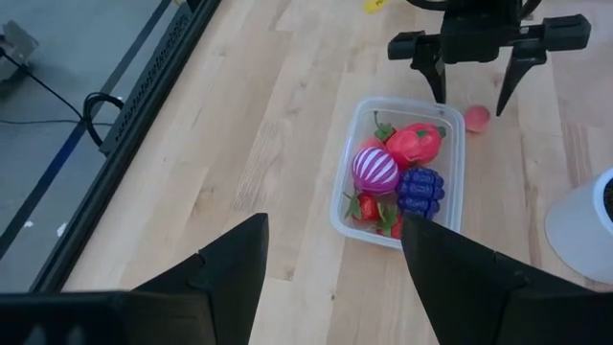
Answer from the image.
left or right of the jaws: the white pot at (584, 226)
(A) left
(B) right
(B) right
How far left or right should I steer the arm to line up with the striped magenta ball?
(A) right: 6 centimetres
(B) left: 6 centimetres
(A) right: 6 centimetres
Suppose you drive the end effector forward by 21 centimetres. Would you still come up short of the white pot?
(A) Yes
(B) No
(B) No
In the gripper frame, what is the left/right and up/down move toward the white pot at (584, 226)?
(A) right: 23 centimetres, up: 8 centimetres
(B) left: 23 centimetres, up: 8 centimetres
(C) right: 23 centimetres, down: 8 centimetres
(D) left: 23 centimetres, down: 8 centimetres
(C) right: 23 centimetres, down: 8 centimetres
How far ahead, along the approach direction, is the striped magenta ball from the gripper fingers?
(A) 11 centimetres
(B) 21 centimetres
(B) 21 centimetres
